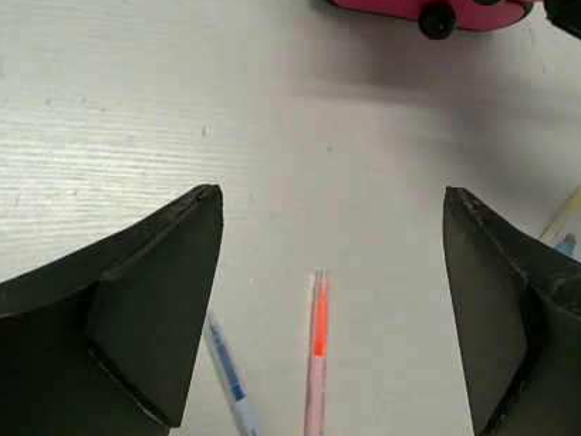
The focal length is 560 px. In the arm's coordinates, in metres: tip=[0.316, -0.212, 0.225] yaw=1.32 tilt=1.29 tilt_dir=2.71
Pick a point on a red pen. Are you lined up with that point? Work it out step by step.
Red pen: at (316, 372)
Where the gripper would land if lowered vertically: (148, 275)
Gap right in the picture ≈ 0.107 m
Gap up in the picture ≈ -0.054 m
Picture right, in the arm's axes = (cos(yaw), sin(yaw)) = (cos(1.32), sin(1.32)) = (0.248, 0.969)
Picture up, in the arm's axes = (-sin(yaw), cos(yaw)) = (-0.969, 0.248)
Move = gap right · picture right + gap up · picture up = 0.107 · (0.248, 0.969) + (-0.054) · (-0.969, 0.248) = (0.079, 0.090) m
Goal = tip + move = (0.316, -0.212) + (0.079, 0.090) = (0.395, -0.122) m
Distance to move = √(0.079² + 0.090²) = 0.120 m
Lined up (within 0.02 m)? 0.120 ≥ 0.02, so no
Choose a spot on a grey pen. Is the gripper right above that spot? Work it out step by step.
Grey pen: at (236, 394)
Where the gripper would land if lowered vertically: (148, 275)
Gap right in the picture ≈ 0.056 m
Gap up in the picture ≈ -0.065 m
Picture right, in the arm's axes = (cos(yaw), sin(yaw)) = (cos(1.32), sin(1.32)) = (0.248, 0.969)
Picture up, in the arm's axes = (-sin(yaw), cos(yaw)) = (-0.969, 0.248)
Move = gap right · picture right + gap up · picture up = 0.056 · (0.248, 0.969) + (-0.065) · (-0.969, 0.248) = (0.077, 0.038) m
Goal = tip + move = (0.316, -0.212) + (0.077, 0.038) = (0.393, -0.174) m
Distance to move = √(0.077² + 0.038²) = 0.086 m
Lined up (within 0.02 m)? 0.086 ≥ 0.02, so no
